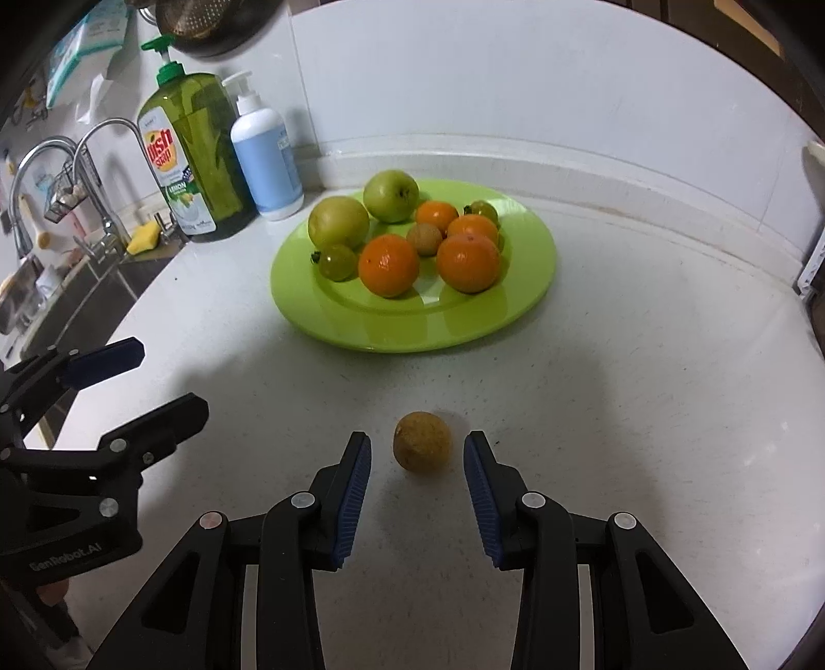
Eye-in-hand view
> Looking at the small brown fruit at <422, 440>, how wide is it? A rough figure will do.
27 mm.
